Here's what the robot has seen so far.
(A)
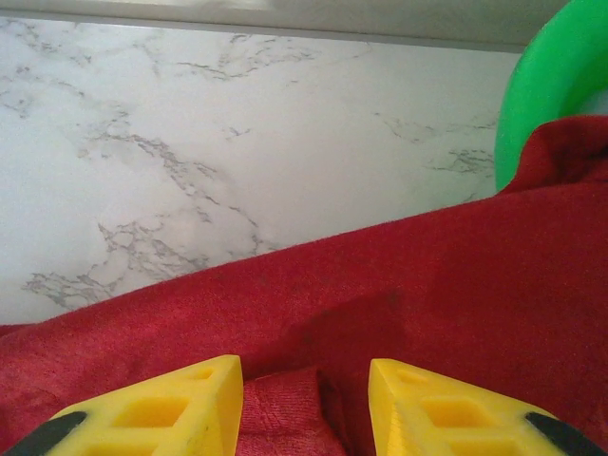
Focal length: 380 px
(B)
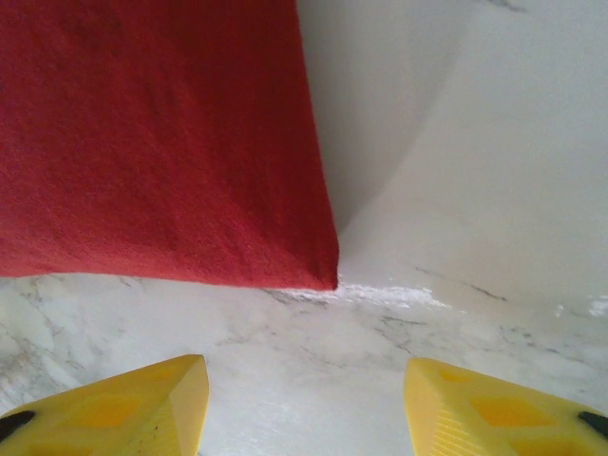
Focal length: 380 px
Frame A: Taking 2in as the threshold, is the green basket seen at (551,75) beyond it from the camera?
Yes
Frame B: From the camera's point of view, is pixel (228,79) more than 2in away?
Yes
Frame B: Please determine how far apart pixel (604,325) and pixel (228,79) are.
Roughly 4.5in
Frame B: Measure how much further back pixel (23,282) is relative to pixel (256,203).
Roughly 4.3in
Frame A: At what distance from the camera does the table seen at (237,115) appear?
Roughly 8.7in
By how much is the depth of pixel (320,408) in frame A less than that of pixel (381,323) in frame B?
0.8in
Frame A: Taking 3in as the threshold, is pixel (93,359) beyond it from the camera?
Yes
